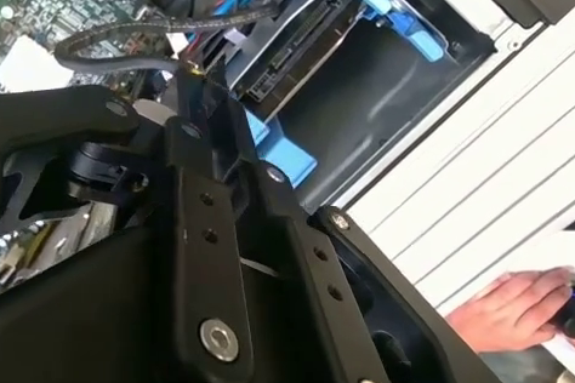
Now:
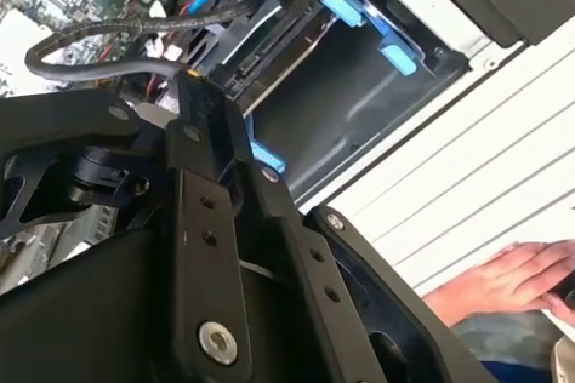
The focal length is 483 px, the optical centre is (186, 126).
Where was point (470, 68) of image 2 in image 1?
[495, 50]
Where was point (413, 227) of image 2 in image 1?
[418, 252]
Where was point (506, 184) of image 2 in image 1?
[505, 203]
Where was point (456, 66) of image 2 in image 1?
[479, 52]
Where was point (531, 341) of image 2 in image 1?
[534, 380]
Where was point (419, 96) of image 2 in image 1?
[442, 86]
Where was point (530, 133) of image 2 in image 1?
[523, 150]
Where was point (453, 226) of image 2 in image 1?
[456, 249]
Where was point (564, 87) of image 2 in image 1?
[551, 103]
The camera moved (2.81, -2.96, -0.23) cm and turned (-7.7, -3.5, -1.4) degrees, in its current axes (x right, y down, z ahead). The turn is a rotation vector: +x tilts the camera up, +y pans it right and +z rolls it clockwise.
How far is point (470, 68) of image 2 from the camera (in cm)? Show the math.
Same point in image 1: (495, 50)
Lens distortion: small
Without the rotation = (495, 50) rotated by (7.7, 3.5, 1.4) degrees = (552, -15)
Disparity in y = -15 - 68 = -83 px
Pixels from centre = -15 - 126 = -141 px
Depth = (focal length × move down - pixels from centre × move ahead) / disparity = (483 × (-2.96) - (-141) × (-0.23)) / (-83) = (-1429.68 - 32.43) / (-83) = -1462.11 / (-83) = 17.6 cm
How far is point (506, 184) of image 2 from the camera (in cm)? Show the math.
Same point in image 1: (505, 203)
Lens distortion: small
Without the rotation = (505, 203) rotated by (7.7, 3.5, 1.4) degrees = (543, 148)
Disparity in x = 543 - 506 = 37 px
Pixels from centre = 543 - 186 = 357 px
Depth = (focal length × move right - pixels from centre × move ahead) / disparity = (483 × 2.81 - 357 × (-0.23)) / 37 = (1357.23 - (-82.11)) / 37 = 1439.34 / 37 = 38.9 cm
